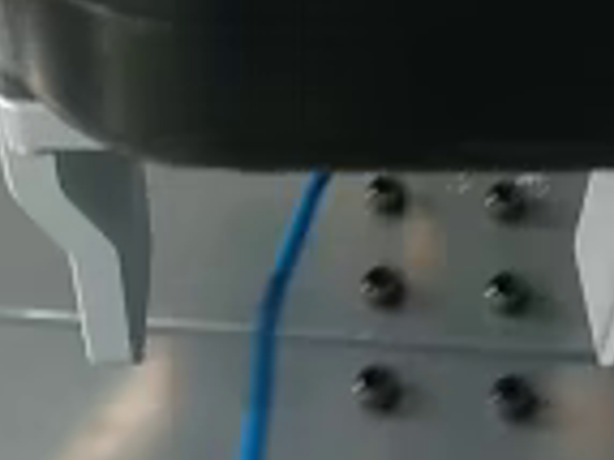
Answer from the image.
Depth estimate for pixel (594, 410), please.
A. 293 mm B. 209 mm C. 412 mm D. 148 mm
A
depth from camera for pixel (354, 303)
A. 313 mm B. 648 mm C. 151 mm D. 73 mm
A
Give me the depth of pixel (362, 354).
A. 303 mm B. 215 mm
A
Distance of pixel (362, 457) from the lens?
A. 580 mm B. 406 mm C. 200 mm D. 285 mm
D
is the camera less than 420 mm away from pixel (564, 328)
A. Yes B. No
A
